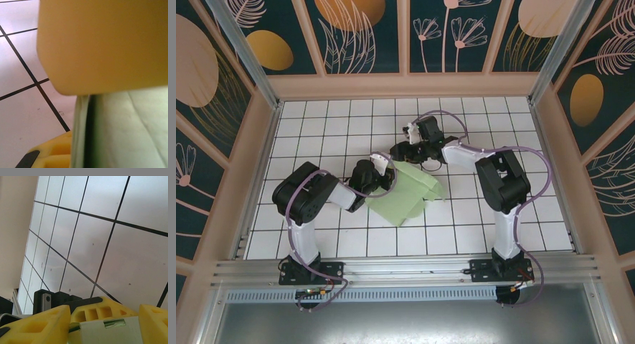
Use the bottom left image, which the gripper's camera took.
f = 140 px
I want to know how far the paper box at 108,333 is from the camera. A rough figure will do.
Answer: Depth: 3 inches.
